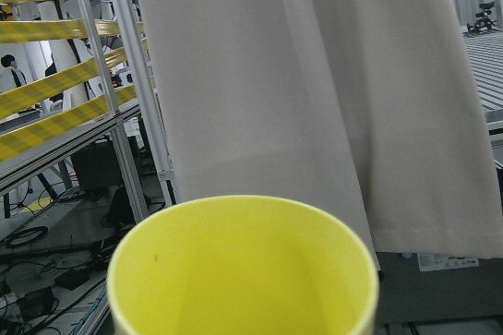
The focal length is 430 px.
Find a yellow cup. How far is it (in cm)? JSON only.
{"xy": [311, 286], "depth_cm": 14.1}
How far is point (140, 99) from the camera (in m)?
0.86
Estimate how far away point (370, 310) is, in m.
0.11
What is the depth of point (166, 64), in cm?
82.0
